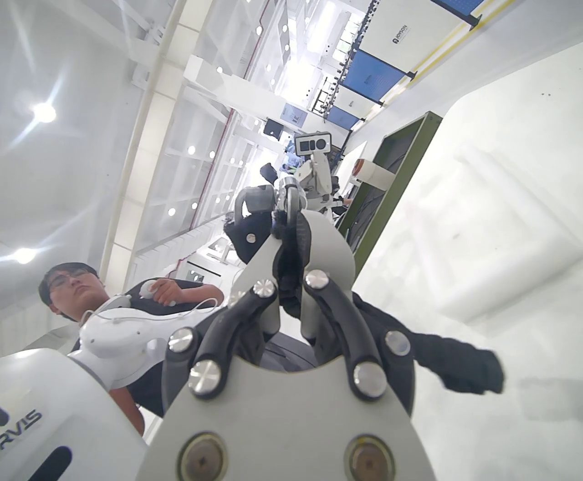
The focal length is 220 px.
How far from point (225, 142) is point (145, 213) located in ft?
11.295

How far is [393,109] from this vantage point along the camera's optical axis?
3.971 m

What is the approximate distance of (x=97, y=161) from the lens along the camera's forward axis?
3963 mm

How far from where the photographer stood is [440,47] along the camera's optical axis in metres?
2.685

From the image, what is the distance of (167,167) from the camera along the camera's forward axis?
535.1 centimetres

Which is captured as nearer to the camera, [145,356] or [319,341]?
[319,341]

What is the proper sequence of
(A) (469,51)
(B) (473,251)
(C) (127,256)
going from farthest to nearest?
(C) (127,256)
(A) (469,51)
(B) (473,251)

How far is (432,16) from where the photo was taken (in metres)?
2.352

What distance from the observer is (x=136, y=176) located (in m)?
4.522

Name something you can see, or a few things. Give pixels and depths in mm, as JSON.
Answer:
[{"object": "lock", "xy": [289, 196], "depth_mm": 122}]

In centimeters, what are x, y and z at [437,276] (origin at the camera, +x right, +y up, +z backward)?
(20.8, -6.5, -30.2)

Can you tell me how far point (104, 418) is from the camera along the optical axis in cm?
24.6

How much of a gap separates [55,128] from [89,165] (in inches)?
32.89

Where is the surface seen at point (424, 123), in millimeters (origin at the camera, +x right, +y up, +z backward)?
(418, 332, -658)

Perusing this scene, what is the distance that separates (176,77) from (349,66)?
3368mm

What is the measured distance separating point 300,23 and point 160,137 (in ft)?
17.454

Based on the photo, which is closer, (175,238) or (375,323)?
(375,323)

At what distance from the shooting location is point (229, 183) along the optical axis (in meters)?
7.424
